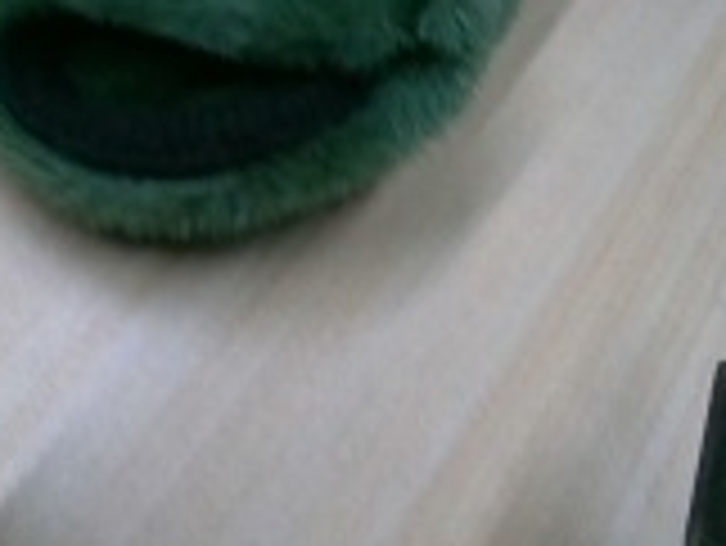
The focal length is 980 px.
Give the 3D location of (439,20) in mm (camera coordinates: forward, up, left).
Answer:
(115, 28, -8)

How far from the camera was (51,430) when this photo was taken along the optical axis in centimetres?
11.1

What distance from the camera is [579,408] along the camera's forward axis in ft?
0.402

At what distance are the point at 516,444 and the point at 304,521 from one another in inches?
1.07

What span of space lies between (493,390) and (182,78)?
54 mm

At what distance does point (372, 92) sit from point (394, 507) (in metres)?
0.048

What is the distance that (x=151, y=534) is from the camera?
4.22 inches

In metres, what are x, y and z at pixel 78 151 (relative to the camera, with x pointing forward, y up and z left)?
(0.117, 0.015, 0.035)

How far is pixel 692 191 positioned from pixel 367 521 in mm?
65

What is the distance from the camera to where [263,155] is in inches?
4.57

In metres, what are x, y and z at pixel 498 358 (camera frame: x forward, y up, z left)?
(0.124, -0.011, -0.016)

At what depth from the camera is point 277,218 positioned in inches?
5.09

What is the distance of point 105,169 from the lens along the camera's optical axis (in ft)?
0.383

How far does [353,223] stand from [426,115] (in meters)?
0.019

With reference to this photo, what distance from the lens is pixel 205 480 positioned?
11.1cm

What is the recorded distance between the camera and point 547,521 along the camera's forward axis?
0.377ft

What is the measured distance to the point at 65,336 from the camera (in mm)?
117
